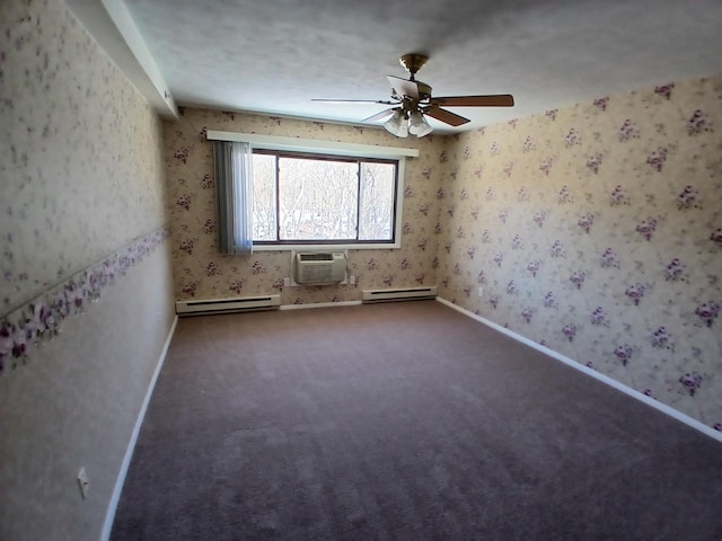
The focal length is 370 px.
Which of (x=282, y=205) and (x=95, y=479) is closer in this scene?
(x=95, y=479)

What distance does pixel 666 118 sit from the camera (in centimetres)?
244

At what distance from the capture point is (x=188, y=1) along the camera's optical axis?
157cm

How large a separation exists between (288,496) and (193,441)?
0.69 m

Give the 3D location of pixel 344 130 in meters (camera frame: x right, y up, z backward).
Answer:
(-0.19, 1.61, -4.21)

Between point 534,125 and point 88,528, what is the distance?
4.04m

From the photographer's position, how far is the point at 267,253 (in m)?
4.22

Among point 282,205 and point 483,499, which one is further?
point 282,205

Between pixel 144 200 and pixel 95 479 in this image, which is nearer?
pixel 95 479

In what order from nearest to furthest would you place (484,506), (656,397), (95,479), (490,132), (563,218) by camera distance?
1. (95,479)
2. (484,506)
3. (656,397)
4. (563,218)
5. (490,132)

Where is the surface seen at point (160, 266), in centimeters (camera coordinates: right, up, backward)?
(-172, 3, -314)

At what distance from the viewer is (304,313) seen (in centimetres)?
426

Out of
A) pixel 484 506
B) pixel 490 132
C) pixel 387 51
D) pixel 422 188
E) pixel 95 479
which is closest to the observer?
pixel 95 479

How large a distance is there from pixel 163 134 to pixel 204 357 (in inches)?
87.1

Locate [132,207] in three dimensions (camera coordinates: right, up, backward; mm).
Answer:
(-1405, 385, -2258)

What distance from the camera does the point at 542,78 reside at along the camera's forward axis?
242cm

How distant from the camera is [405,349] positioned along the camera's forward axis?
11.0 feet

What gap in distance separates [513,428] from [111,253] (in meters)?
2.43

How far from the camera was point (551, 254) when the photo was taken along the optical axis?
3.33 meters

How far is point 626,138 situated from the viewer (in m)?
2.67

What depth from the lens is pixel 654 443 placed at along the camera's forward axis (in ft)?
7.11

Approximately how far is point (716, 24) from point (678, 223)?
1231mm

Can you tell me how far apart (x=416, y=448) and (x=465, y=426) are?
39 cm
